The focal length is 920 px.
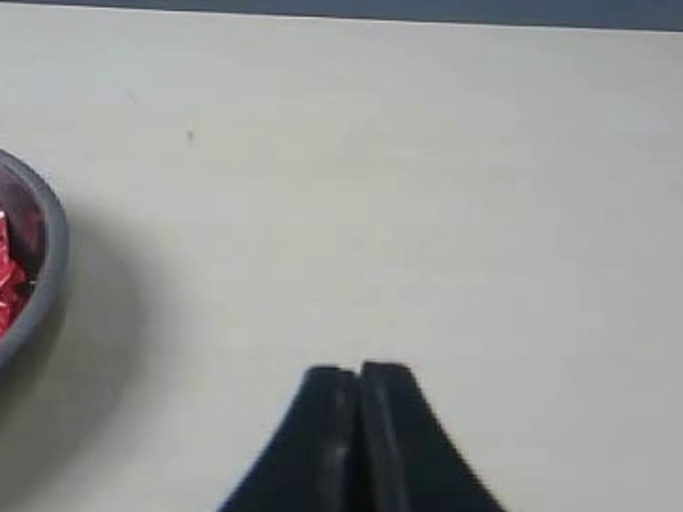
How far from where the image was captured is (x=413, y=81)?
1.924ft

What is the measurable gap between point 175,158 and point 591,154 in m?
0.236

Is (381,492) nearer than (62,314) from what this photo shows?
Yes

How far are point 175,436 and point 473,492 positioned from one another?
0.281 meters

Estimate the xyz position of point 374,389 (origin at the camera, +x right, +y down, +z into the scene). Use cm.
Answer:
(0.4, 1.5, 10.9)

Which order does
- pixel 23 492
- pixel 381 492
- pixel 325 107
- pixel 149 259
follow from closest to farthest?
pixel 381 492, pixel 23 492, pixel 149 259, pixel 325 107

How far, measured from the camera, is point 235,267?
433 millimetres

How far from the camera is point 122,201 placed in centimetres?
47.0

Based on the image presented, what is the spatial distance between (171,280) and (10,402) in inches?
3.52

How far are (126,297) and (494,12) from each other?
1.907 feet

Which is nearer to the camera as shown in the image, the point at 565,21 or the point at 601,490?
the point at 601,490

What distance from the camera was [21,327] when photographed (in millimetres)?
334

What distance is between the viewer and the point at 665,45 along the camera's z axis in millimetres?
648

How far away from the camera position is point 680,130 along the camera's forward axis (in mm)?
553

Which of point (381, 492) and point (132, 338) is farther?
point (132, 338)

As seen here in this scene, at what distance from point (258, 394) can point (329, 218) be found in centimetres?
12.3

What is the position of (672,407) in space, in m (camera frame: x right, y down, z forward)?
(0.133, 0.061, 0.376)

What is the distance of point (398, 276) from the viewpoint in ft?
1.419

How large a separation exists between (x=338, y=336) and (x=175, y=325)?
7.0 centimetres

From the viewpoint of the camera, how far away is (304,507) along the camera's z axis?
0.084 meters

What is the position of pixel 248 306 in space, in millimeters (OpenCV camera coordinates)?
(-41, 22, 412)

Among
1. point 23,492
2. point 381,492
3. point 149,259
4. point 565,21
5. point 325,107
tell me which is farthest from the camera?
point 565,21

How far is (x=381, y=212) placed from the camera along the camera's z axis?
0.472m
